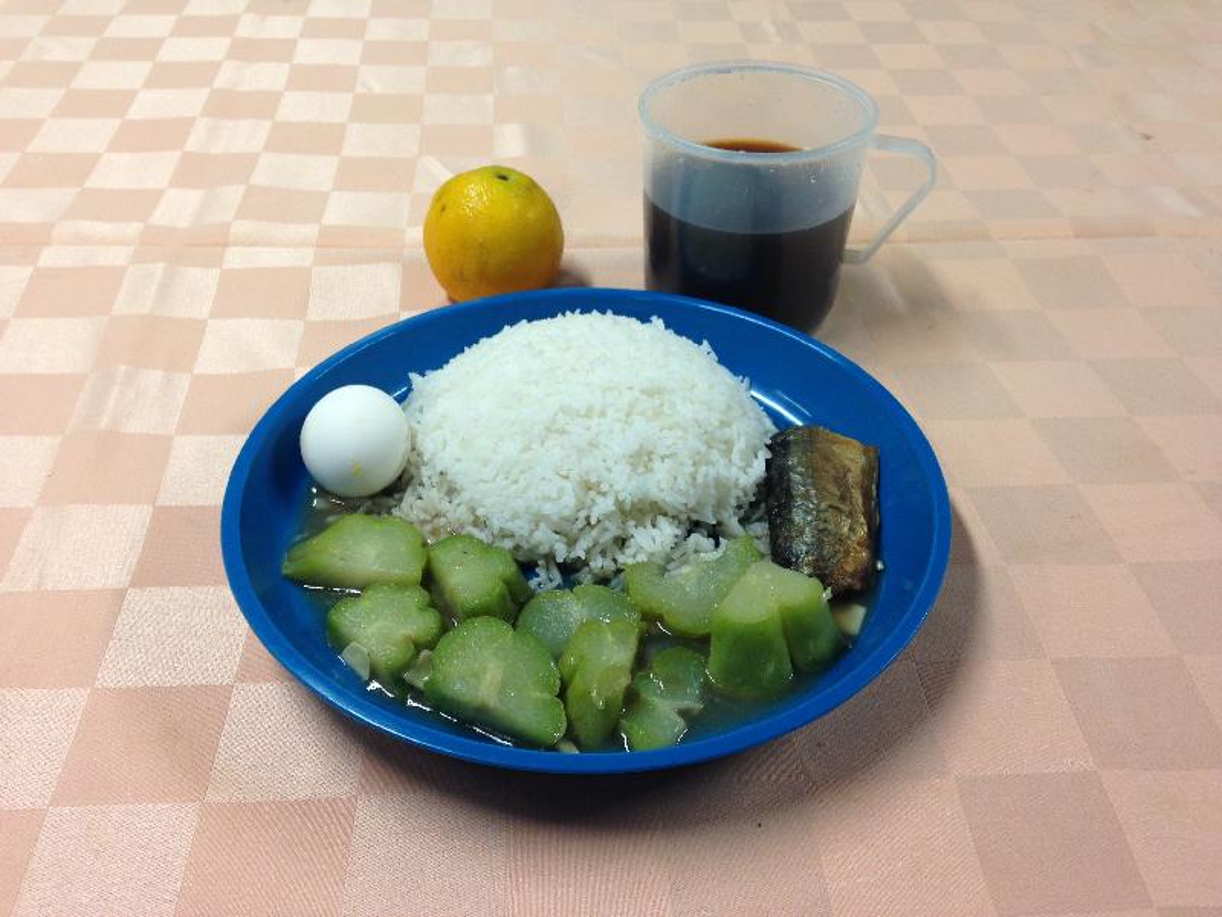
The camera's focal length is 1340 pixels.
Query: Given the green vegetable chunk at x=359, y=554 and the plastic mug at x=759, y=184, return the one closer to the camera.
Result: the green vegetable chunk
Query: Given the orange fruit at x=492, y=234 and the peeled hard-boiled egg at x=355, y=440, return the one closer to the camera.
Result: the peeled hard-boiled egg
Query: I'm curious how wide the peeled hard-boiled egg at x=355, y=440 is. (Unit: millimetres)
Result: about 41 mm
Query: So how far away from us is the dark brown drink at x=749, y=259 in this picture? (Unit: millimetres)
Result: about 545 mm
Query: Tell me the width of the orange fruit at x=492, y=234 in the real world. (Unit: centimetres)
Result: about 5.8 cm
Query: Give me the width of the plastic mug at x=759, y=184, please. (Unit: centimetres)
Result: about 11.2 cm
